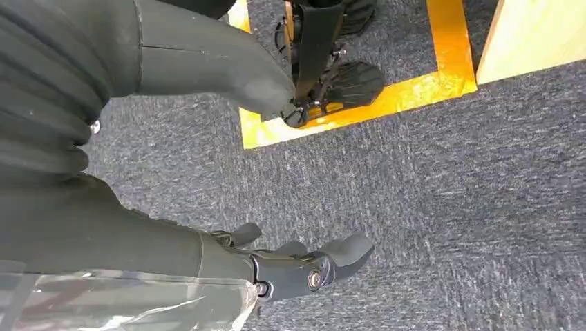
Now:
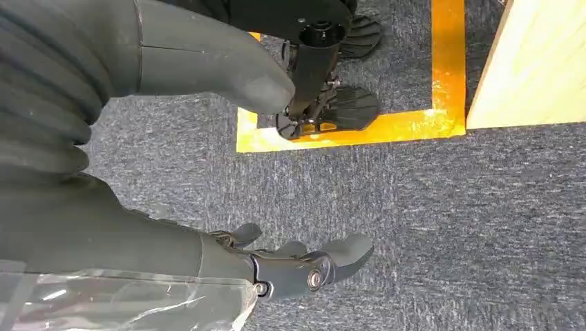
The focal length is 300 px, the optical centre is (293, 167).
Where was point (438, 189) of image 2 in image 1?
[458, 150]
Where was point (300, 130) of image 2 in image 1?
[306, 115]
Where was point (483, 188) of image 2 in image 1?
[505, 141]
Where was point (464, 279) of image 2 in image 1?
[500, 237]
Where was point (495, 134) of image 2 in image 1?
[508, 84]
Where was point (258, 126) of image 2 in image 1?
[263, 119]
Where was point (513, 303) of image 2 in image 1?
[557, 253]
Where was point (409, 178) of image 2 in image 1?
[426, 144]
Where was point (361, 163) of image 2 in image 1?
[374, 138]
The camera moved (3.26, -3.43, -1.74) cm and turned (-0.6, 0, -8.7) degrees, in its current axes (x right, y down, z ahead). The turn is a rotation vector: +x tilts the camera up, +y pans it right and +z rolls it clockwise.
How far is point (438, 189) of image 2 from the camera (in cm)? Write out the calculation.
In image 1: (458, 150)
Lens distortion: small
With the camera's turn undone = (458, 150) rotated by (0.6, 0, 8.7) degrees = (459, 172)
Shift in x = 459 - 438 = 21 px
Pixels from centre = 459 - 293 = 166 px
Depth = (focal length * move right - pixels from centre * move ahead) / shift = (300 * 3.26 - 166 * (-1.74)) / 21 = (978 - (-288.84)) / 21 = 1266.84 / 21 = 60.3 cm
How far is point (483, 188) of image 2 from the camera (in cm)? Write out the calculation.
In image 1: (505, 141)
Lens distortion: small
With the camera's turn undone = (505, 141) rotated by (0.6, 0, 8.7) degrees = (507, 170)
Shift in x = 507 - 483 = 24 px
Pixels from centre = 507 - 293 = 214 px
Depth = (focal length * move right - pixels from centre * move ahead) / shift = (300 * 3.26 - 214 * (-1.74)) / 24 = (978 - (-372.36)) / 24 = 1350.36 / 24 = 56.3 cm
